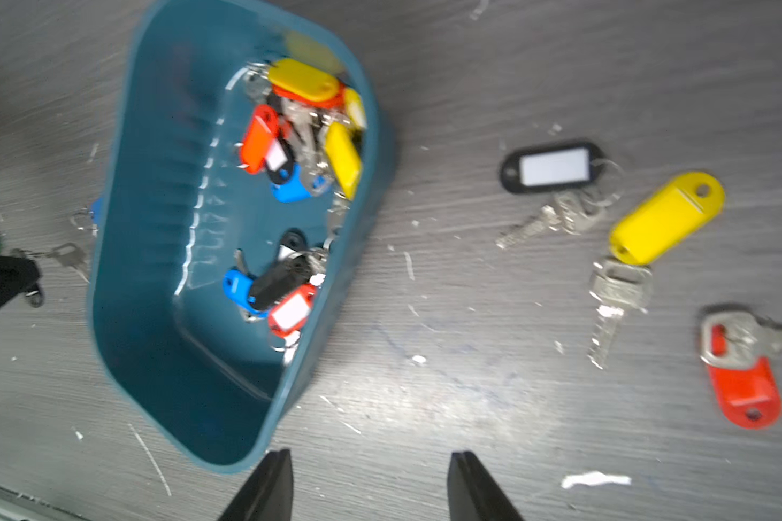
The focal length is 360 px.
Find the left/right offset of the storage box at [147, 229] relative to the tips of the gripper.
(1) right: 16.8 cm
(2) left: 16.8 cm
2
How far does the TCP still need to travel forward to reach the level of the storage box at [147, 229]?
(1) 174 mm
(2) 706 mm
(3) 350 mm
1
